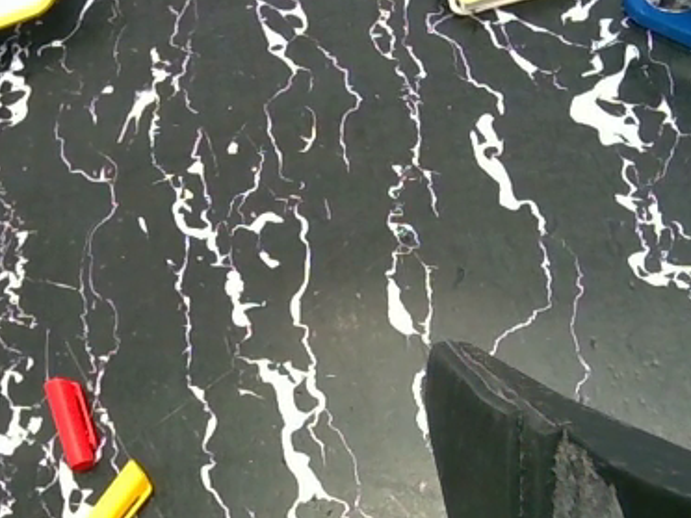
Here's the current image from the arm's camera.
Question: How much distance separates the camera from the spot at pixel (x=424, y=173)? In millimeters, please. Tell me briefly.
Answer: Relative to the camera, the spot at pixel (x=424, y=173) sits at a depth of 343 millimeters.

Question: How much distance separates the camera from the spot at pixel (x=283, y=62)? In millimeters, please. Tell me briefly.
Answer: Relative to the camera, the spot at pixel (x=283, y=62) sits at a depth of 386 millimeters.

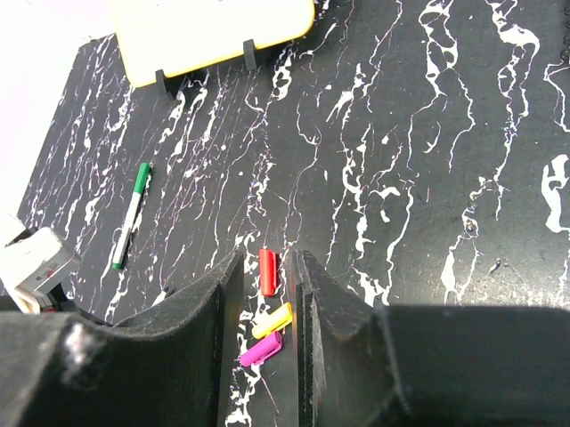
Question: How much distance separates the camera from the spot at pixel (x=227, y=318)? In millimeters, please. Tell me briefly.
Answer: Relative to the camera, the spot at pixel (x=227, y=318) sits at a depth of 101 millimeters.

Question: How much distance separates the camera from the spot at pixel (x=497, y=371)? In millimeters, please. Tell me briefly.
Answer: Relative to the camera, the spot at pixel (x=497, y=371) sits at a depth of 30 millimeters.

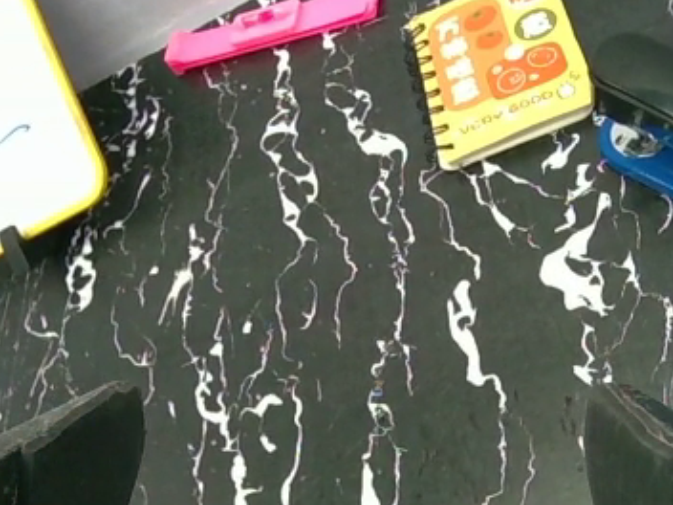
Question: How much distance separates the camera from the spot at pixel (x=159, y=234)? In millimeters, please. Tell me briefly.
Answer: Relative to the camera, the spot at pixel (x=159, y=234) sits at a depth of 475 millimeters.

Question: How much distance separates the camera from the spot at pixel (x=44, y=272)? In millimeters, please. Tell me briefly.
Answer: Relative to the camera, the spot at pixel (x=44, y=272) sits at a depth of 517 millimeters.

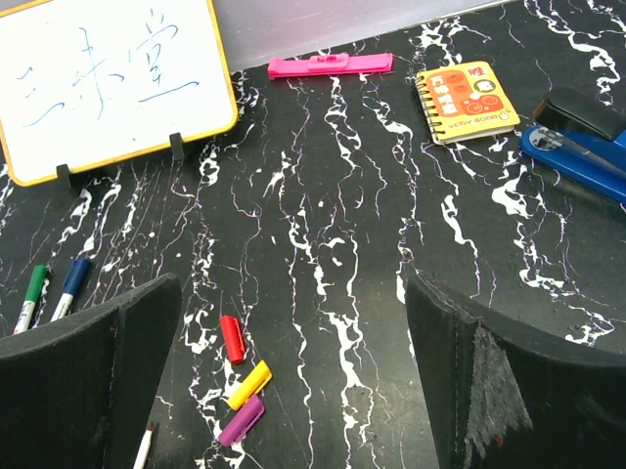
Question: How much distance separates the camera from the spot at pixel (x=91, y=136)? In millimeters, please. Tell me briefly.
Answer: Relative to the camera, the spot at pixel (x=91, y=136) sits at a depth of 456 millimeters.

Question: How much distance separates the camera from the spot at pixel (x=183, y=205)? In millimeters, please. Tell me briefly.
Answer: Relative to the camera, the spot at pixel (x=183, y=205) sits at a depth of 428 millimeters.

